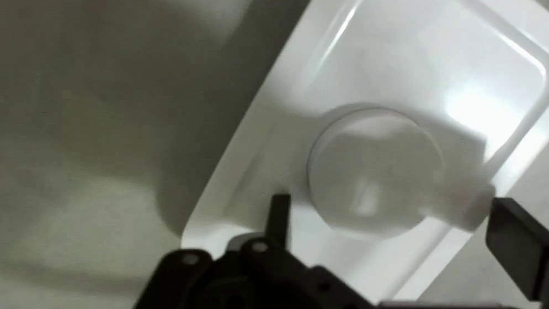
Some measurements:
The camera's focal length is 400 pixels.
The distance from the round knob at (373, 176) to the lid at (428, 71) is 4.4 centimetres.
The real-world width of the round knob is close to 5.3 centimetres.
